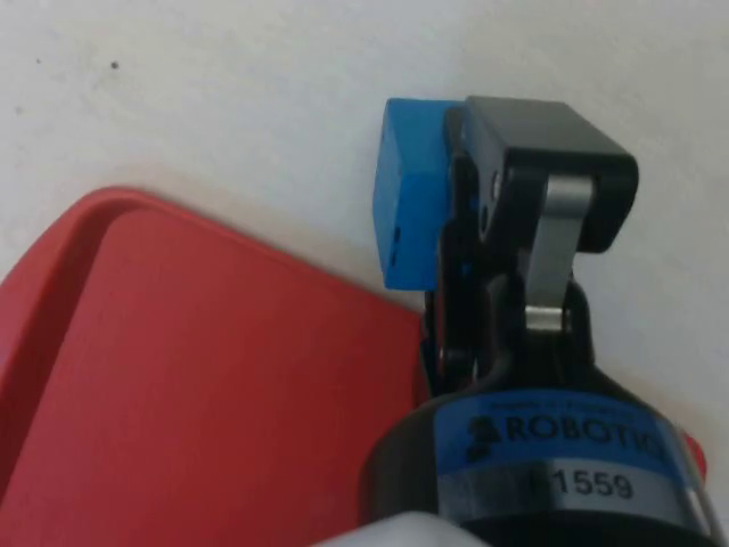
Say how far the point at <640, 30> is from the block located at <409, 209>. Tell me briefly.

Best guess: 0.137 m.

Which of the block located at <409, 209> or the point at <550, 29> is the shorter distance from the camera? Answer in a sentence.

It looks like the block located at <409, 209> is nearer.

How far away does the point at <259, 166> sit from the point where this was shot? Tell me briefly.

0.308 m, roughly.

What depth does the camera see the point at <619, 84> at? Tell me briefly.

Roughly 0.298 m.

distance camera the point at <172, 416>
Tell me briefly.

0.363 m, roughly.

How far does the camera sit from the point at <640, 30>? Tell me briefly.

0.289 m from the camera.

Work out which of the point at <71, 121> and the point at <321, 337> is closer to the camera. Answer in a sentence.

The point at <71, 121> is closer to the camera.

